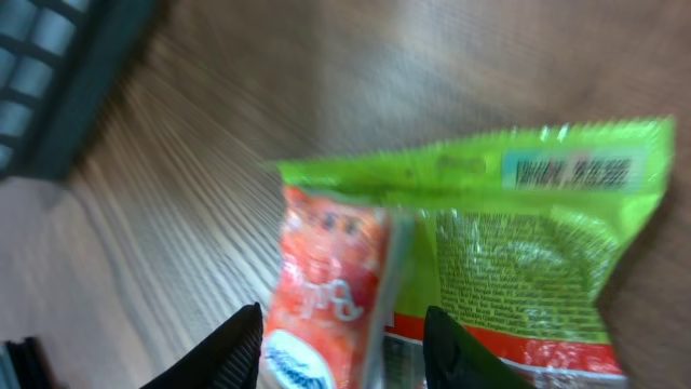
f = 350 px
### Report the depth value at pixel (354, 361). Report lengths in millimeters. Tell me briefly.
The camera is separated from pixel (354, 361) by 109 mm.

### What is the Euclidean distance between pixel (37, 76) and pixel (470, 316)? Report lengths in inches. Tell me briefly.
From pixel (37, 76) to pixel (470, 316) it is 12.6 in.

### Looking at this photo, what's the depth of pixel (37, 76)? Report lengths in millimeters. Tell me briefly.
The camera is separated from pixel (37, 76) by 249 mm.

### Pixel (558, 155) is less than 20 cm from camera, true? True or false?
True.

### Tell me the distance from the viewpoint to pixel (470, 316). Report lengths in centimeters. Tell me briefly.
Along the camera's viewing axis, pixel (470, 316) is 11.8 cm out.

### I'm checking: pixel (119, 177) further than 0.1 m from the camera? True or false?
True.

